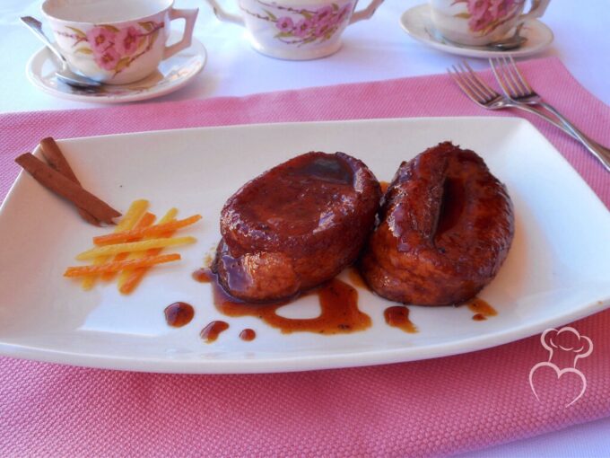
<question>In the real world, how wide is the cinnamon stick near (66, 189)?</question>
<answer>11 millimetres</answer>
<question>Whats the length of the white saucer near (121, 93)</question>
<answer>129 millimetres</answer>
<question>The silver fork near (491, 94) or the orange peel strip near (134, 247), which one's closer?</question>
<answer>the orange peel strip</answer>
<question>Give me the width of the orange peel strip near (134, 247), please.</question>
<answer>5 millimetres</answer>
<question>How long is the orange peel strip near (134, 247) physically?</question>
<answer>68 millimetres</answer>
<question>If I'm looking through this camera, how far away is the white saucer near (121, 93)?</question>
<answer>610 millimetres</answer>
